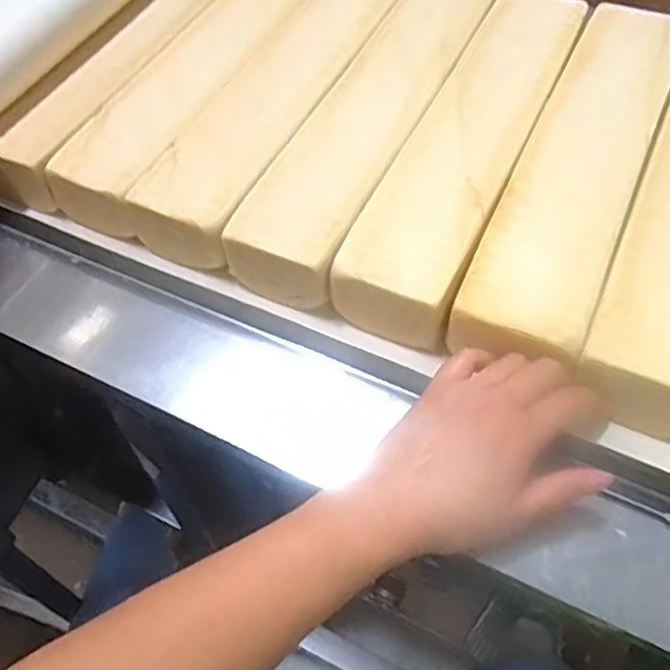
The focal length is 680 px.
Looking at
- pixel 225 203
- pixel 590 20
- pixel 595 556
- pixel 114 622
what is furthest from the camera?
pixel 590 20

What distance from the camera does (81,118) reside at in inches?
20.12

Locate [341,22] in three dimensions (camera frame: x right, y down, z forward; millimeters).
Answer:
(5, -267, 579)

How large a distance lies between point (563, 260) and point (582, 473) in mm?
133

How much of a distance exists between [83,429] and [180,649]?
1.460 feet

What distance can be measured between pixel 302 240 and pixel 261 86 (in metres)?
0.171

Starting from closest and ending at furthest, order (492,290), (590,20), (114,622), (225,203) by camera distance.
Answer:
(114,622) → (492,290) → (225,203) → (590,20)

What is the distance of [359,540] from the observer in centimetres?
32.9

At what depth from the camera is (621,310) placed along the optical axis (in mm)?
399

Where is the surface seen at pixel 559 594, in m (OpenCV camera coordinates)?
(0.114, 0.133, 0.354)

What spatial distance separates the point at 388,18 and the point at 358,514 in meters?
0.437

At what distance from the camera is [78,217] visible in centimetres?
52.7

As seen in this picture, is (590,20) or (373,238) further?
(590,20)

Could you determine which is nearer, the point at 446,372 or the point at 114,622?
the point at 114,622

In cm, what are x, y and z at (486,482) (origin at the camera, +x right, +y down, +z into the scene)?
(7.7, 7.5, 35.0)

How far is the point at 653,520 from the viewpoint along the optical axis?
37.5 cm

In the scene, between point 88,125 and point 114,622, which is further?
point 88,125

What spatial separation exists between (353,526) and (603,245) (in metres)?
0.236

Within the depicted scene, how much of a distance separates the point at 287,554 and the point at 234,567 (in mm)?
25

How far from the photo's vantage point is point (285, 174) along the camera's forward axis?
1.547ft

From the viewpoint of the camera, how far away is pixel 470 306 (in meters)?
0.407

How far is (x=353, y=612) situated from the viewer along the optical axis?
1.126m

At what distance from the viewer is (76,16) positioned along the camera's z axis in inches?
22.00
